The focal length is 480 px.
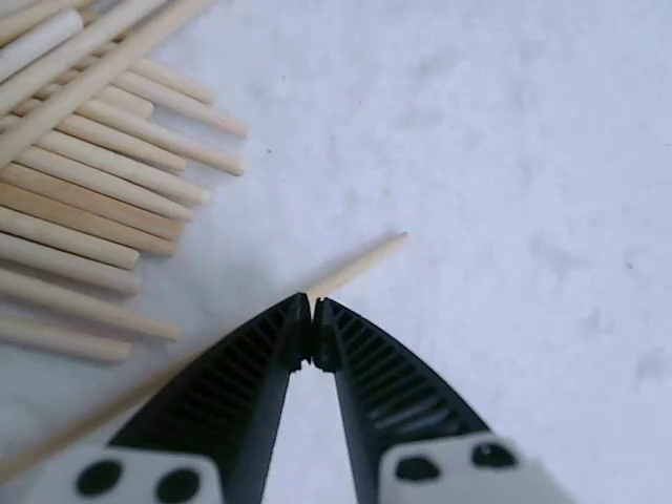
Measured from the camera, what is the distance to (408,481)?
7.3 centimetres

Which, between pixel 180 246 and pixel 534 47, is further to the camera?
pixel 534 47

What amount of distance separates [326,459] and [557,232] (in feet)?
0.36

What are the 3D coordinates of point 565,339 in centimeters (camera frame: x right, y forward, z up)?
(8.1, 16.6, -3.3)

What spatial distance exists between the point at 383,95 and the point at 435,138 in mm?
22

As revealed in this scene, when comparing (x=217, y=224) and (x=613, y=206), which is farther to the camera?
(x=613, y=206)

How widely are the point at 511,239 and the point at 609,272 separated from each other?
0.04 meters

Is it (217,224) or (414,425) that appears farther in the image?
(217,224)

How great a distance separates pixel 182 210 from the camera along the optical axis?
12.8 cm

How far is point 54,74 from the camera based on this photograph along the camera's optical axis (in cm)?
11.6

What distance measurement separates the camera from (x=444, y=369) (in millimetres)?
152

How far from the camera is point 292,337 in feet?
0.37

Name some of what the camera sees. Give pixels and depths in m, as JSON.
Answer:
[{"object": "stray chopstick", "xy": [353, 266], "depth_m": 0.143}]

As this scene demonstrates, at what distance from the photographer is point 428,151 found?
0.509 feet

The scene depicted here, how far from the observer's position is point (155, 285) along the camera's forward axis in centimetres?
12.8

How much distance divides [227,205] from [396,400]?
72 millimetres

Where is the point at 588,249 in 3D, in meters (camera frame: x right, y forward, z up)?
(0.092, 0.171, -0.002)

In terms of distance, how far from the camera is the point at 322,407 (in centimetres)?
14.0
